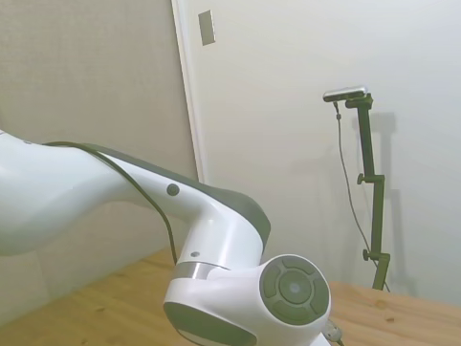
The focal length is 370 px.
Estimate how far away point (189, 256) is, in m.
0.420
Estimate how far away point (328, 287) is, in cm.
37.4
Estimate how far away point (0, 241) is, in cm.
32.0
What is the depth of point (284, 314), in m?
0.346
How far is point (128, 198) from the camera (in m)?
0.428
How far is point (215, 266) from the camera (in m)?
0.402
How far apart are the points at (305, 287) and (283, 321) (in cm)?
3.9
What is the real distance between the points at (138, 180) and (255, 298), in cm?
17.6
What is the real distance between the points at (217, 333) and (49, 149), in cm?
24.6
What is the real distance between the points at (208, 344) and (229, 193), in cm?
17.6
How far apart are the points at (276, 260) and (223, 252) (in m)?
0.066
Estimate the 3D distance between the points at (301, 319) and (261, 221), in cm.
13.9
